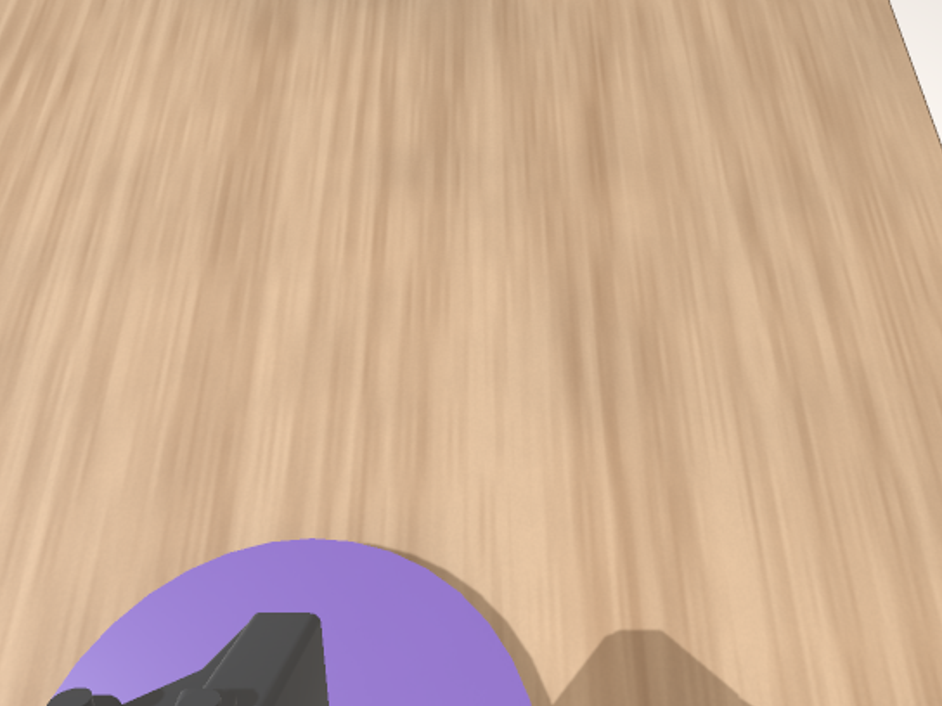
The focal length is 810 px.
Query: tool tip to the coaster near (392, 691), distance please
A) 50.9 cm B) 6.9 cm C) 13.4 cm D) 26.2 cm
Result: B
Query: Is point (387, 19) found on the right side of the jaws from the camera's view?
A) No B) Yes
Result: A
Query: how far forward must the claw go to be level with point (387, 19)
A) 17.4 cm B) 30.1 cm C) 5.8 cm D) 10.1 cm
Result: A
